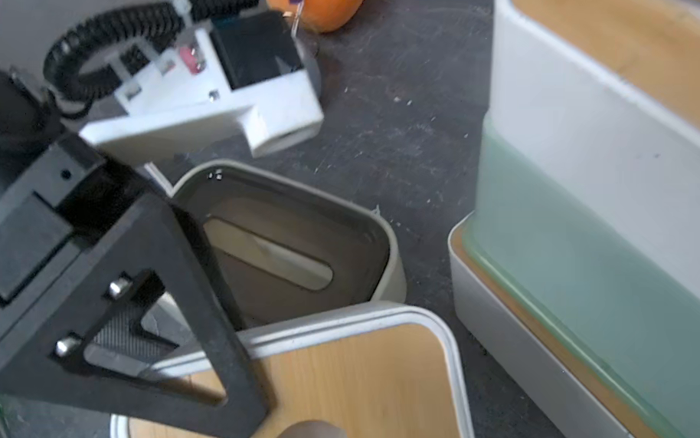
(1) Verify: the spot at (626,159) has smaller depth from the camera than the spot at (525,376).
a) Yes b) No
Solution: a)
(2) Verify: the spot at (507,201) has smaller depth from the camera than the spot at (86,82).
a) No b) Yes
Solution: a)
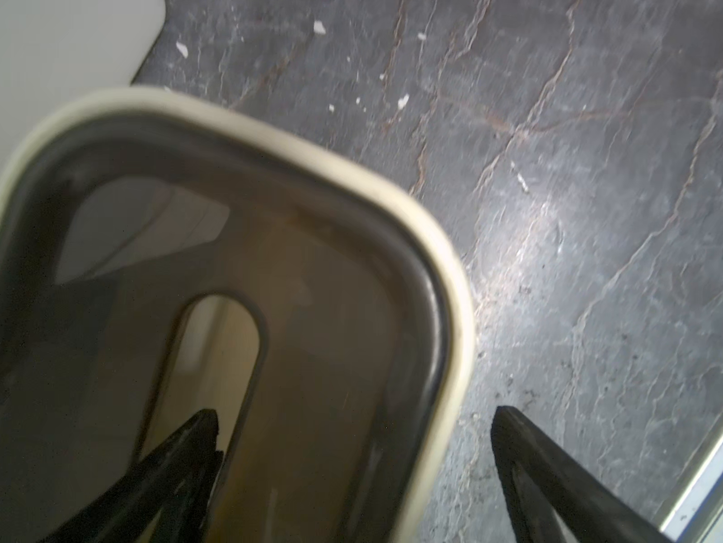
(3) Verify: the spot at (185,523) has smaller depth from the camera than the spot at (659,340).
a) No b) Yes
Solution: b)
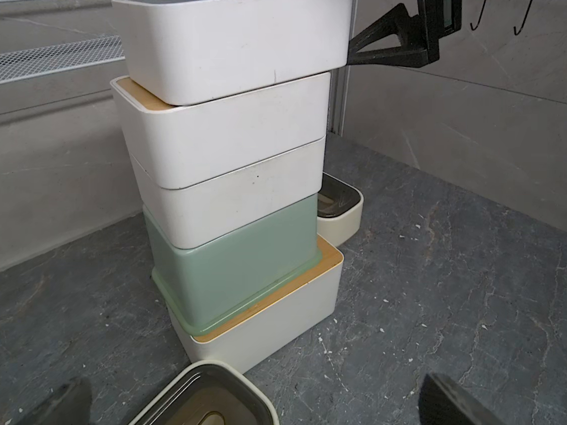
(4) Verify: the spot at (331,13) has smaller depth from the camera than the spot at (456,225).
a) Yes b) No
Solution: a)
